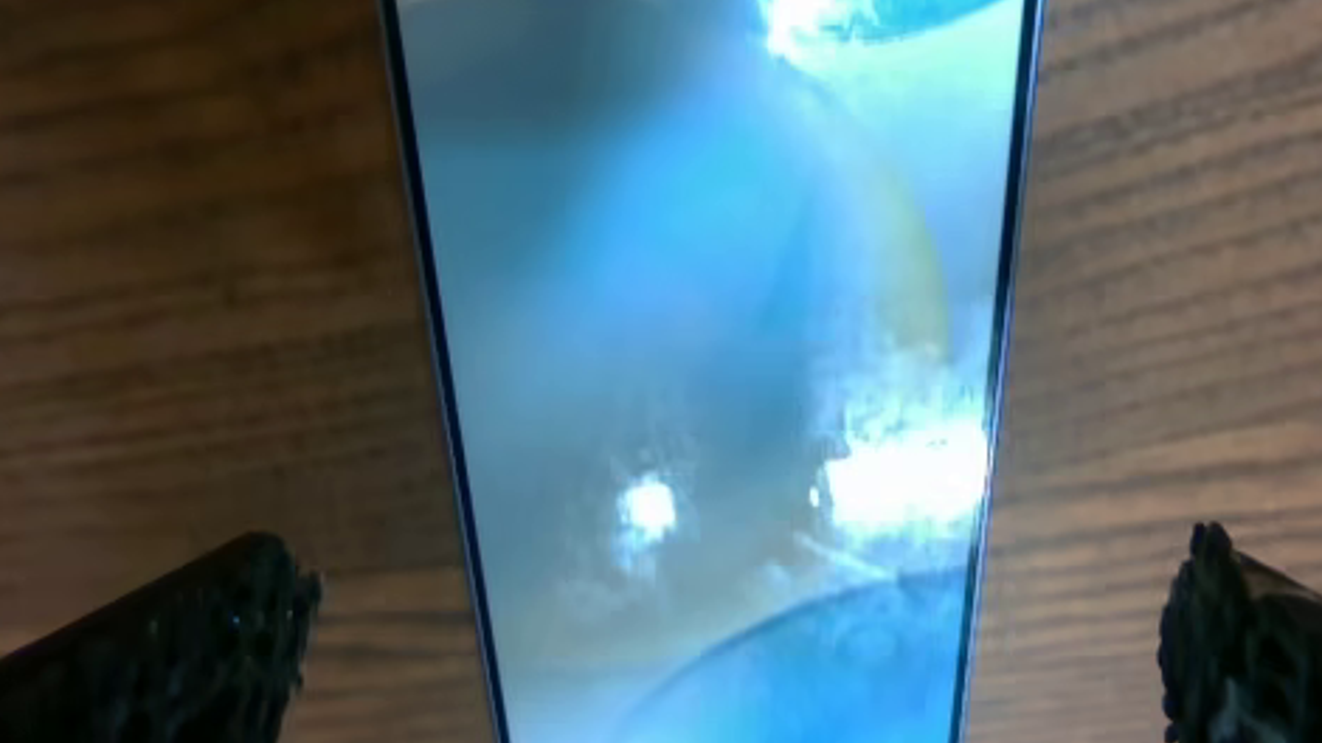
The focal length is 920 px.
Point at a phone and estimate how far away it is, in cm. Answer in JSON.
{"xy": [710, 18], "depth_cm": 10.3}
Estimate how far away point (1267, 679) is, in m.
0.082
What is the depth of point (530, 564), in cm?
13.0
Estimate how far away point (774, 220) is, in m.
0.113
